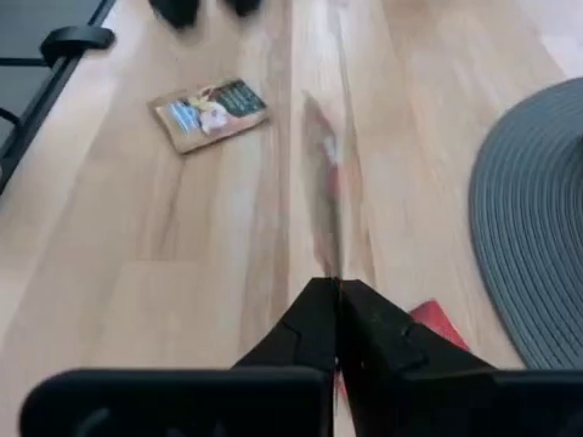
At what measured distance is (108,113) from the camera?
0.298 m

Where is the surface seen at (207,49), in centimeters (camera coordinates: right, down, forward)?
(-7.6, -15.1, 35.1)

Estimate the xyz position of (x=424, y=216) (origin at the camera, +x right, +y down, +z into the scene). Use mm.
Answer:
(81, -1, 240)

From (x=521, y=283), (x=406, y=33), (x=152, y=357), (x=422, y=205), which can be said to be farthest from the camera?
(x=406, y=33)

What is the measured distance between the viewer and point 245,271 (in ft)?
0.714

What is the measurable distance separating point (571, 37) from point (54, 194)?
46.2 centimetres

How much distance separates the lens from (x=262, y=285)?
0.697 feet

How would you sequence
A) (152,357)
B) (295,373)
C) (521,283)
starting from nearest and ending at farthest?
(295,373) < (152,357) < (521,283)

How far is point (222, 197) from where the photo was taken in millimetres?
249

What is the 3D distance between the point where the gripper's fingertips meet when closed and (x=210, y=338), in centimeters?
10.8

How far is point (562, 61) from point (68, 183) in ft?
1.353

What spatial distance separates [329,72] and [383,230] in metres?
0.164

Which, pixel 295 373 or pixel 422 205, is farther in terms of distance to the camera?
pixel 422 205

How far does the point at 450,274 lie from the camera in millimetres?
216

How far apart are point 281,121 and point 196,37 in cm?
14.4

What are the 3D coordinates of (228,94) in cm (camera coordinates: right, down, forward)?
(-4.9, -9.8, 31.1)

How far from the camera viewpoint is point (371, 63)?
1.115 feet

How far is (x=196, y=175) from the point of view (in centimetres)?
26.1

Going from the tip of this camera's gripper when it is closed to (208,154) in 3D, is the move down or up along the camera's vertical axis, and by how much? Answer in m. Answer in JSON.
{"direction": "up", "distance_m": 0.063}

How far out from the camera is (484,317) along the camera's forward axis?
0.661 feet

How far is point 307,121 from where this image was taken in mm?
293

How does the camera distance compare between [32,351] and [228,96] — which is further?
[228,96]

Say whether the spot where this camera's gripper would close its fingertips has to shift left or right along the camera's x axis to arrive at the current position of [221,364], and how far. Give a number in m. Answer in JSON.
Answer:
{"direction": "left", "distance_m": 0.045}

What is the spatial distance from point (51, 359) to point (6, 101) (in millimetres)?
224

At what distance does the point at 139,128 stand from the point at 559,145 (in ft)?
0.999

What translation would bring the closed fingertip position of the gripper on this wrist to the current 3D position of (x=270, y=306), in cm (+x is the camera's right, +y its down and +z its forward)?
(-2.2, 2.7, 9.6)
